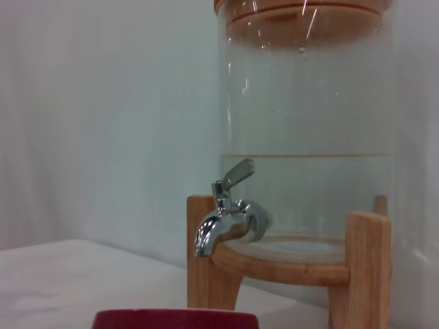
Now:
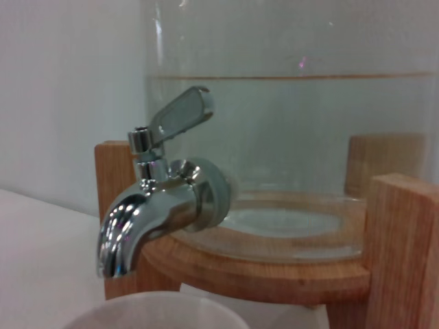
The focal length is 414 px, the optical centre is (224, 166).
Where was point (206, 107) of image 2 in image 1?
[251, 168]
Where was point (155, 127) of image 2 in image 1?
[226, 179]
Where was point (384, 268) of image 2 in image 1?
[354, 264]
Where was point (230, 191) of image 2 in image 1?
[267, 219]
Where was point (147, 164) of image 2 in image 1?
[221, 200]
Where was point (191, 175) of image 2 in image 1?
[245, 208]
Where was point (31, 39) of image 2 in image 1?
[136, 131]
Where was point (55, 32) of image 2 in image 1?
[155, 126]
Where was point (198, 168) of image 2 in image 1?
[249, 205]
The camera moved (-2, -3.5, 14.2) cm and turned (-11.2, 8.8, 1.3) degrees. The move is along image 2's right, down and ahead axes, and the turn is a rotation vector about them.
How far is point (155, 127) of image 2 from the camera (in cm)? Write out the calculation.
Match in image 1: (226, 179)
Lens distortion: small
Corrected for the turn = (226, 179) rotated by (11.2, -8.8, -1.3) degrees = (161, 98)
Shift in y = 98 - 127 = -29 px
Pixels from centre = 98 - 166 = -68 px
Depth = (focal length × move down - pixels from centre × move ahead) / shift = (414 × (-3.5) - (-68) × 14.2) / (-29) = (-1449 - (-965.6)) / (-29) = -483.4 / (-29) = 16.7 cm
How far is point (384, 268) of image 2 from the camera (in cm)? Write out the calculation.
Match in image 1: (354, 264)
Lens distortion: small
Corrected for the turn = (354, 264) rotated by (11.2, -8.8, -1.3) degrees = (285, 177)
Shift in x = 285 - 384 = -99 px
Pixels from centre = 285 - 224 = 61 px
Depth = (focal length × move right - pixels from centre × move ahead) / shift = (414 × (-2) - 61 × 14.2) / (-99) = (-828 - 866.2) / (-99) = -1694.2 / (-99) = 17.1 cm
